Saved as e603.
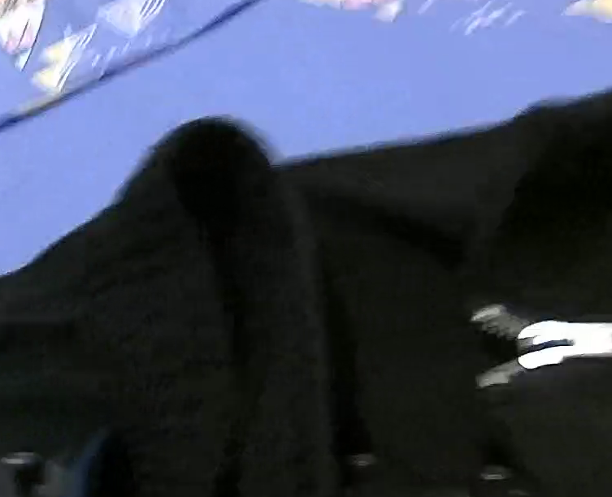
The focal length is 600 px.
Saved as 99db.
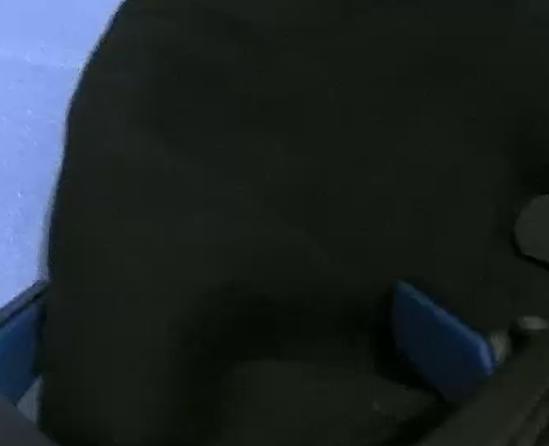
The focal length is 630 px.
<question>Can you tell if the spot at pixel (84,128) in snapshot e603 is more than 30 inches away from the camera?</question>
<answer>no</answer>
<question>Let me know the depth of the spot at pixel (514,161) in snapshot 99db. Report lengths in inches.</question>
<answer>6.5</answer>
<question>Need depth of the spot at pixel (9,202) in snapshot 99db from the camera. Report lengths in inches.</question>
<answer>5.5</answer>
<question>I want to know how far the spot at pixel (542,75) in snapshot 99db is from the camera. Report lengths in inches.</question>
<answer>6.8</answer>
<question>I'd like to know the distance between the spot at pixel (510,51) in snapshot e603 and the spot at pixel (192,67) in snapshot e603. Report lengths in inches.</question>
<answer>9.2</answer>
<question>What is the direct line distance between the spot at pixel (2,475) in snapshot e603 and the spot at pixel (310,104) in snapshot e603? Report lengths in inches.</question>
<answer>10.9</answer>
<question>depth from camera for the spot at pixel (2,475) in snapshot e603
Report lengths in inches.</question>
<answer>3.0</answer>
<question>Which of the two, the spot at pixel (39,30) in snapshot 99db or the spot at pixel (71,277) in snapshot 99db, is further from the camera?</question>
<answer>spot at pixel (39,30) in snapshot 99db</answer>
